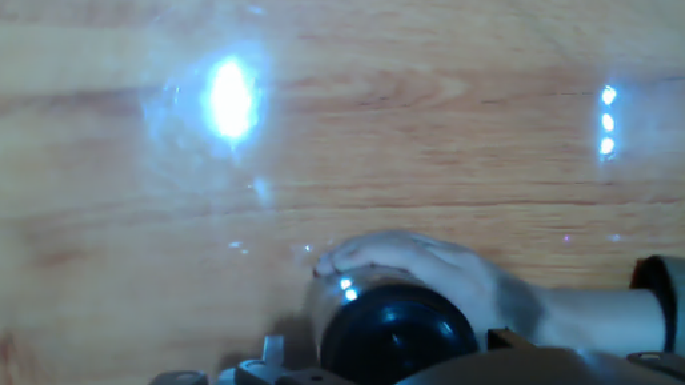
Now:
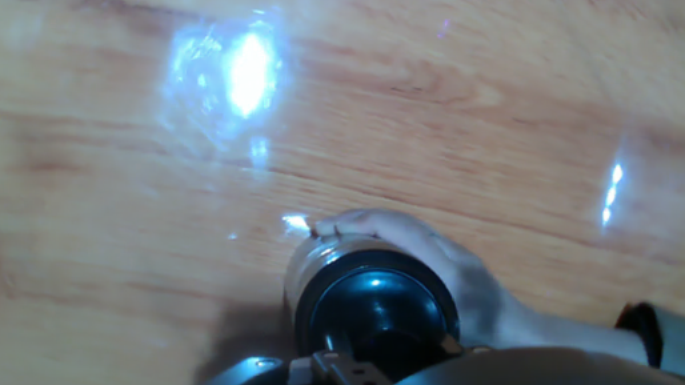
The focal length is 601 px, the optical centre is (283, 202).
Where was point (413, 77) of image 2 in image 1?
[377, 88]
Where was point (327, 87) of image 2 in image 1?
[298, 118]
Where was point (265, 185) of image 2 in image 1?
[267, 225]
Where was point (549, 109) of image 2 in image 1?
[514, 84]
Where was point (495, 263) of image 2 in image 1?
[501, 242]
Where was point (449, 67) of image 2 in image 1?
[408, 69]
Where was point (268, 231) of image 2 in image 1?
[280, 266]
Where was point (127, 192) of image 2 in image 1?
[137, 265]
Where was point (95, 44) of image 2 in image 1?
[73, 136]
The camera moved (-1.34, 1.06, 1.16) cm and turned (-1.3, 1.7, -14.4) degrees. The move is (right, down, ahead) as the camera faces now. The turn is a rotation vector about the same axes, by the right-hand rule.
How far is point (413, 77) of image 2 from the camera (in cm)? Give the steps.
In image 1: (377, 88)
Lens distortion: small
With the camera's turn undone = (377, 88) rotated by (1.3, -1.7, 14.4) degrees = (386, 99)
Disparity in x = 386 - 413 = -27 px
Pixels from centre = 386 - 283 = 103 px
Depth = (focal length * move right - pixels from centre * move ahead) / disparity = (601 * (-1.34) - 103 * 1.16) / (-27) = (-805.34 - 119.48) / (-27) = -924.82 / (-27) = 34.3 cm
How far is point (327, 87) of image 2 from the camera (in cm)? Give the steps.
In image 1: (298, 118)
Lens distortion: small
With the camera's turn undone = (298, 118) rotated by (1.3, -1.7, 14.4) degrees = (303, 108)
Disparity in x = 303 - 327 = -24 px
Pixels from centre = 303 - 283 = 20 px
Depth = (focal length * move right - pixels from centre * move ahead) / disparity = (601 * (-1.34) - 20 * 1.16) / (-24) = (-805.34 - 23.2) / (-24) = -828.54 / (-24) = 34.5 cm
